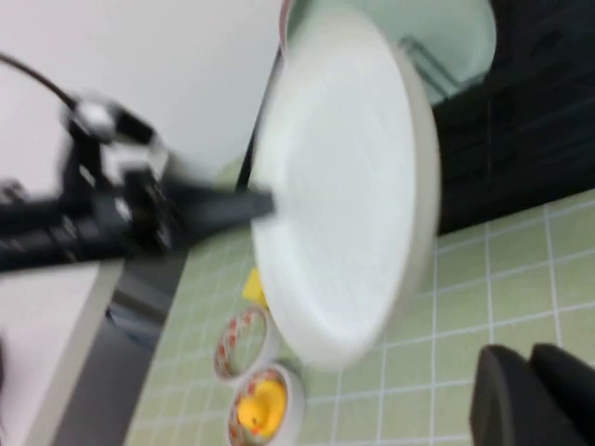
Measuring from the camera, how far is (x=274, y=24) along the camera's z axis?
74.3 cm

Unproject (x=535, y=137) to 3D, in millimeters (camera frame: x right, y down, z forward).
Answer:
(191, -78, 451)

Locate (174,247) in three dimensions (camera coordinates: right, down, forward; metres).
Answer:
(-0.079, 0.008, 0.367)

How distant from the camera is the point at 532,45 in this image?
52.1 cm

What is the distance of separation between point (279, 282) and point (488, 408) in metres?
0.277

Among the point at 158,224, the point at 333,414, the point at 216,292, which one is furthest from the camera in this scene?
the point at 216,292

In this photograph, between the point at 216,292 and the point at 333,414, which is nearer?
the point at 333,414

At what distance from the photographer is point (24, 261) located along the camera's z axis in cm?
36.9

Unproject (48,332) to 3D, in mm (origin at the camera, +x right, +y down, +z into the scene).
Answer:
(-374, 147, 863)

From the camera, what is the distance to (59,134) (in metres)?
1.047

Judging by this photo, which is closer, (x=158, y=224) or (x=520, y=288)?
(x=158, y=224)

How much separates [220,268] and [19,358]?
1.255 feet

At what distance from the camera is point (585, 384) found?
0.318ft

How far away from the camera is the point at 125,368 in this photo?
4.192ft

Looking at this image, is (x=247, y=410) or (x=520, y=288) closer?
(x=520, y=288)

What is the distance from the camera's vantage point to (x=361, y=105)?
0.305 metres

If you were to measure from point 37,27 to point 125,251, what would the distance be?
24.75 inches

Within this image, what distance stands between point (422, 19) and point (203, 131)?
528mm

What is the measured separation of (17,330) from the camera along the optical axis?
3.141ft

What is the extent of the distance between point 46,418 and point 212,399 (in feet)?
0.892

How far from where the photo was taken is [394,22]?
0.512 metres

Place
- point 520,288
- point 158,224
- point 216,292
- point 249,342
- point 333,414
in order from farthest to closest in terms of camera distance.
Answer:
point 216,292
point 249,342
point 333,414
point 520,288
point 158,224

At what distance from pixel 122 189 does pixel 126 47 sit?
551mm
